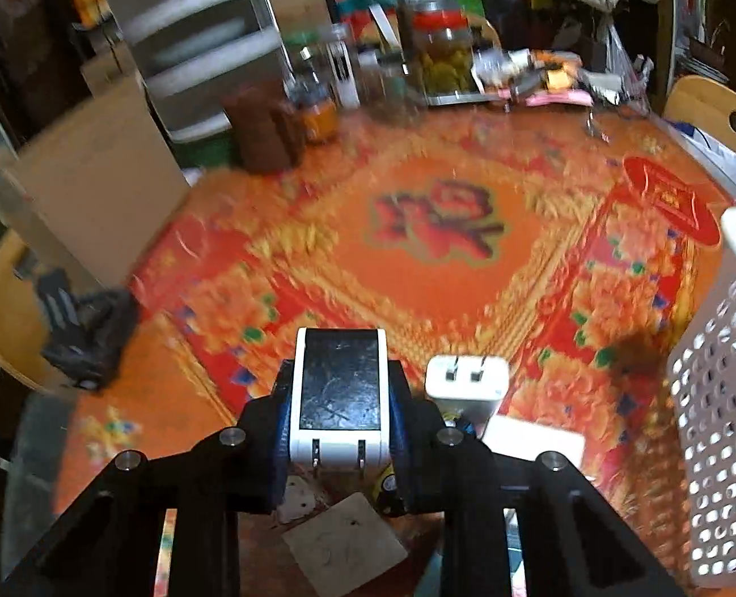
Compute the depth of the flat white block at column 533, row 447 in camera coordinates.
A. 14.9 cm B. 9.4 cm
A
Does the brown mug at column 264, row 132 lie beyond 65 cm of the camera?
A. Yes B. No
B
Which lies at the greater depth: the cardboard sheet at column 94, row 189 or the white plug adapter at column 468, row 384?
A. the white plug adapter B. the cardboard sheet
B
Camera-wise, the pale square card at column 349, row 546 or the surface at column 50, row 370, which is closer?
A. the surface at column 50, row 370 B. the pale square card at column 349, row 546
B
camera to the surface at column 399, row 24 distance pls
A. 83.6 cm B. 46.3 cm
B
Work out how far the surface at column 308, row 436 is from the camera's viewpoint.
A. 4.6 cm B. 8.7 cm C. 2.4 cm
B
